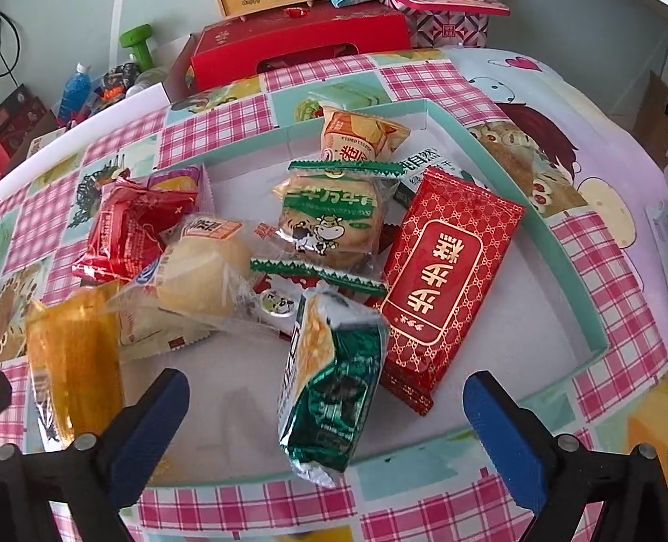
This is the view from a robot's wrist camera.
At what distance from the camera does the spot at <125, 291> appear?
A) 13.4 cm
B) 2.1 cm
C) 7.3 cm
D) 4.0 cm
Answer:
A)
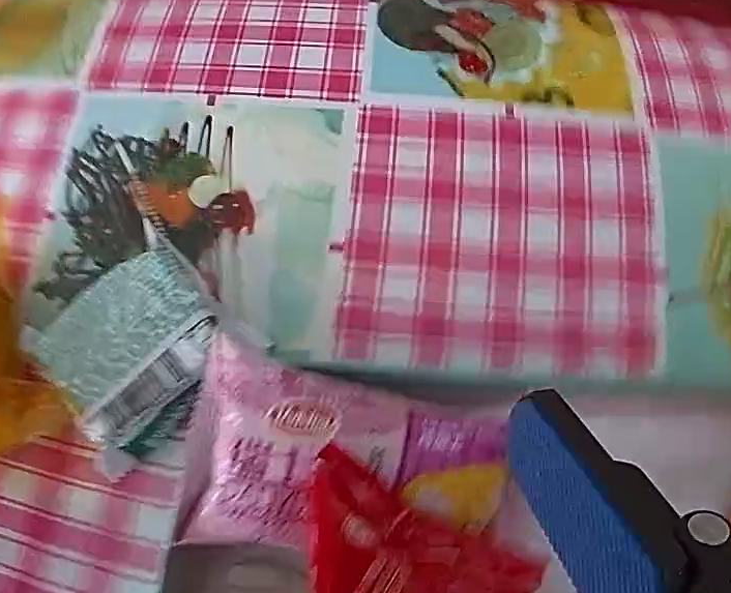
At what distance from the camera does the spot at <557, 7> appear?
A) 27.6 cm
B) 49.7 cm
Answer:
A)
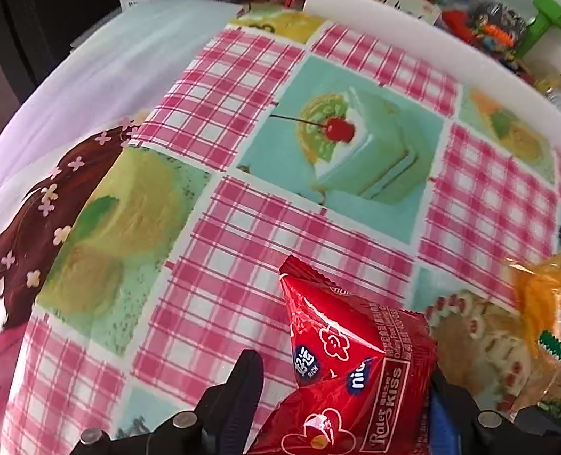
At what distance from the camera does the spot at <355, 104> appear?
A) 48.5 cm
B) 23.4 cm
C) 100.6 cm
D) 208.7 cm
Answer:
B)
